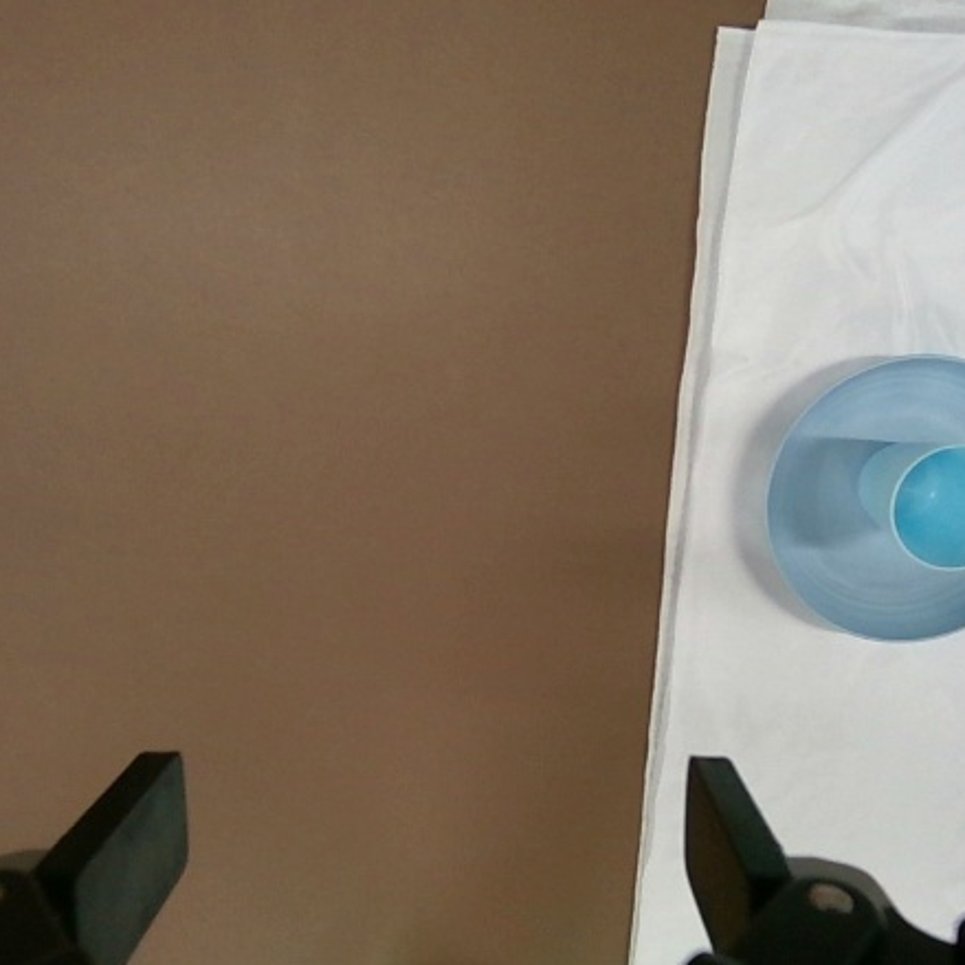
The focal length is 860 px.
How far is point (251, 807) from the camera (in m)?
0.662
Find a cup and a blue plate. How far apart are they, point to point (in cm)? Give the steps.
Cup: pixel (948, 502), depth ≈ 55.0 cm
Blue plate: pixel (845, 568), depth ≈ 59.6 cm
Offset in the image plane ≈ 6.7 cm
Depth offset = 59.6 − 55.0 = 4.6 cm
Total distance = √(offset in the image plane² + depth offset²) = √(6.7² + 4.6²) = 8.1 cm
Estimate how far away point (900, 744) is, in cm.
62.6
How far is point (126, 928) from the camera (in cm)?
12.6
